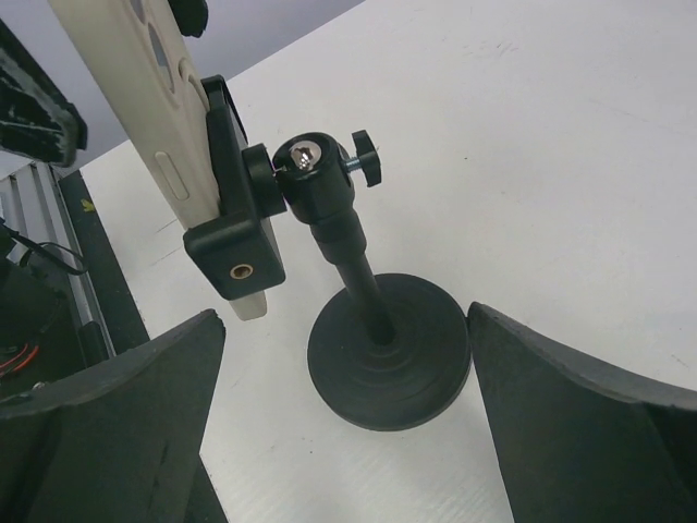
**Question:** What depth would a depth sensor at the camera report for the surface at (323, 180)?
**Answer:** 15.6 cm

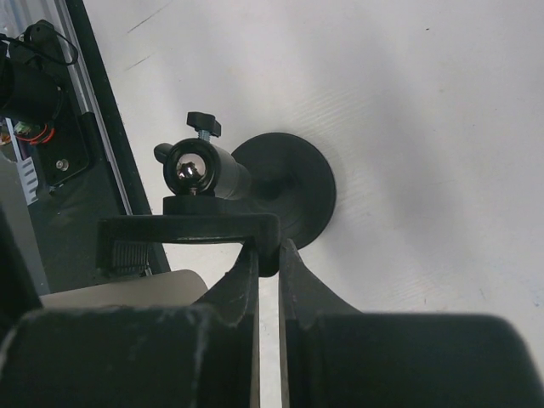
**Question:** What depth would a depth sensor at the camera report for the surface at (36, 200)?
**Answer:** 40.5 cm

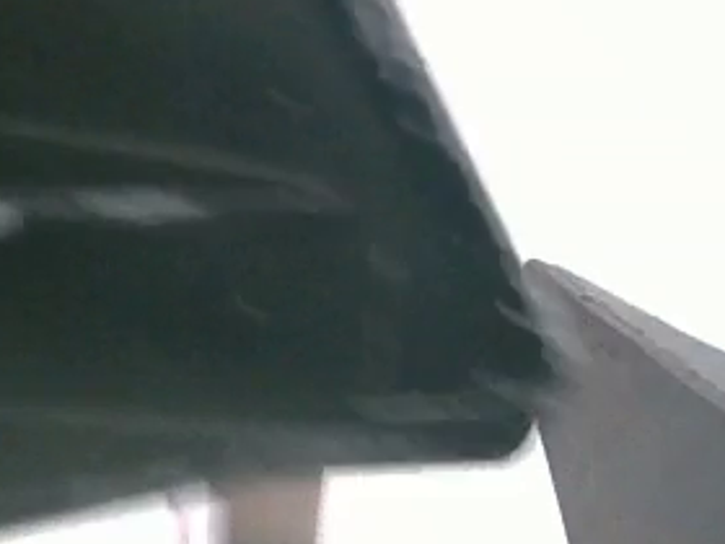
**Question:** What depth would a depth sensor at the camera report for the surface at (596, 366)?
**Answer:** 12.6 cm

